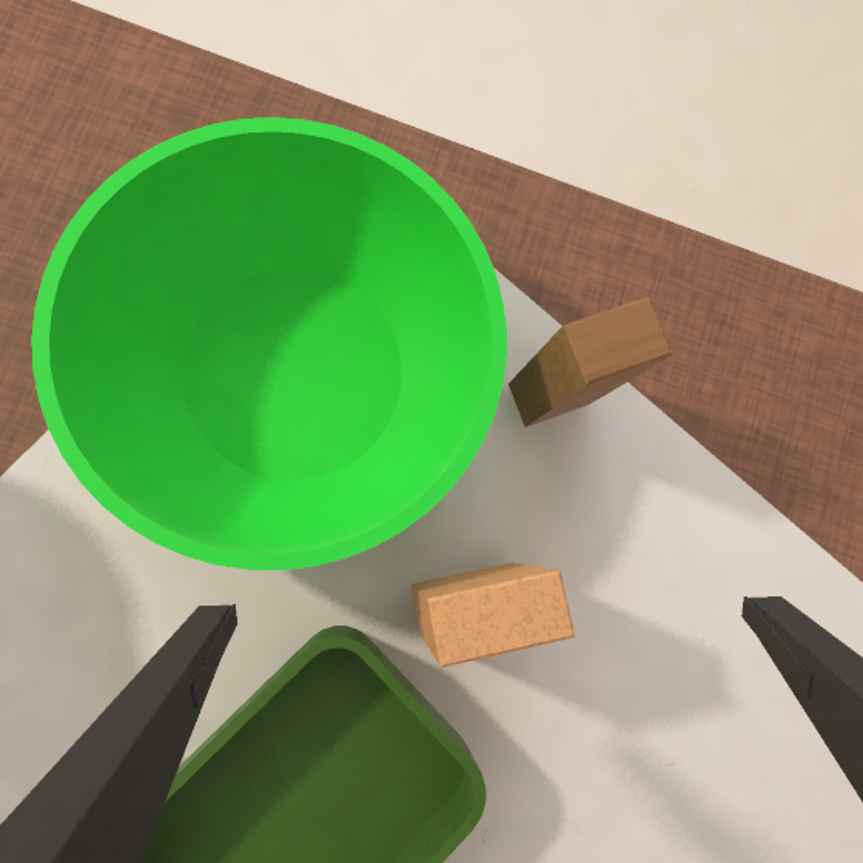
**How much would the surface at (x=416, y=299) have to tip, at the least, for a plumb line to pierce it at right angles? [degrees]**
48

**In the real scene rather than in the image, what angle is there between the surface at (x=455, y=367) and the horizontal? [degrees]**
59

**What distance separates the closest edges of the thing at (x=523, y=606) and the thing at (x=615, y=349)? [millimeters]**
48

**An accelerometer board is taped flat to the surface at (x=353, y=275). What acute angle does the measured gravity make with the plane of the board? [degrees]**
51

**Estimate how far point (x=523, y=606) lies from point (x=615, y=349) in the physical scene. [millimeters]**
71

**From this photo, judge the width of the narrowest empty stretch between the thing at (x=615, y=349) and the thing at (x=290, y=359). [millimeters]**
11

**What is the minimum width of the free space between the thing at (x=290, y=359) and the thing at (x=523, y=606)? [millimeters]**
18

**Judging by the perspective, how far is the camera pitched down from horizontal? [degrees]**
80

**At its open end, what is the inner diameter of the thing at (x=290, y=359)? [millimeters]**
122

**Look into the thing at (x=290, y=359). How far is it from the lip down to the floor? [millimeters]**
48

